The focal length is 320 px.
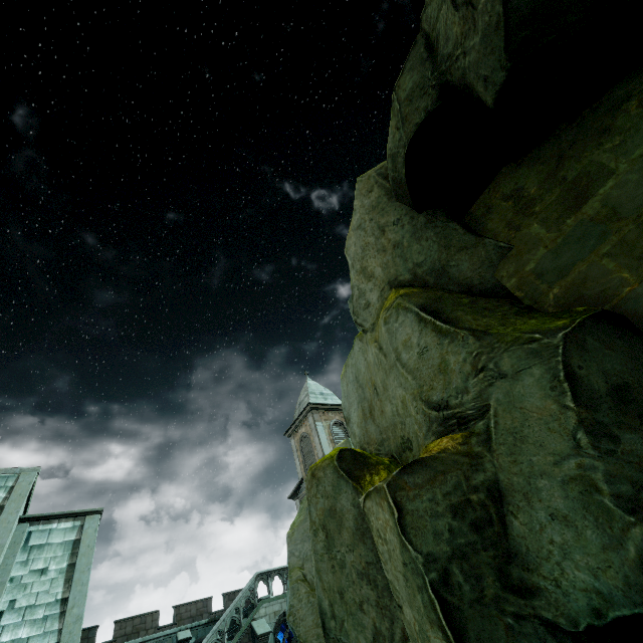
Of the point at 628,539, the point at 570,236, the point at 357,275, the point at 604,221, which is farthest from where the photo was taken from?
the point at 357,275

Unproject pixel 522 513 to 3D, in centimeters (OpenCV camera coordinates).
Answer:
(158, 151, 252)

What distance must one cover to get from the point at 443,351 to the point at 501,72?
2976 mm

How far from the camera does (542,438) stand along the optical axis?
8.66 feet

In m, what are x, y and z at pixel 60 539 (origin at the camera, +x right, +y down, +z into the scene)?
(-13.39, 11.17, 16.52)

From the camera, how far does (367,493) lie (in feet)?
11.4

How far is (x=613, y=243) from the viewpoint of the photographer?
10.6 ft

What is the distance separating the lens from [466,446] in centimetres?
300

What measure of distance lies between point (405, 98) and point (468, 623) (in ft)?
18.9

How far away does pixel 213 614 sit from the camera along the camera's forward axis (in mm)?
20969

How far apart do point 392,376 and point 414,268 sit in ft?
5.86

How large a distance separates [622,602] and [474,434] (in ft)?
4.30

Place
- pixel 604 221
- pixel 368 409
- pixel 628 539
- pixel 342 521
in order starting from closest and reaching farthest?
pixel 628 539, pixel 604 221, pixel 342 521, pixel 368 409

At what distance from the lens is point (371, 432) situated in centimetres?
561

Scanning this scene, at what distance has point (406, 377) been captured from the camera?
4152 millimetres

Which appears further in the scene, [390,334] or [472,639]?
[390,334]

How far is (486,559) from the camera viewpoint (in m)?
2.47

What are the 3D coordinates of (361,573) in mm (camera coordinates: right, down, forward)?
(471, 2984, 3812)

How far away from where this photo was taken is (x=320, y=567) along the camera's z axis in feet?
14.1

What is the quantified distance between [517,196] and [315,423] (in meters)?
27.7

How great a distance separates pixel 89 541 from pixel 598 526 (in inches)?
885

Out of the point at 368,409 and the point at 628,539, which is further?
the point at 368,409

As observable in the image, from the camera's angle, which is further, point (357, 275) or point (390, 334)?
point (357, 275)
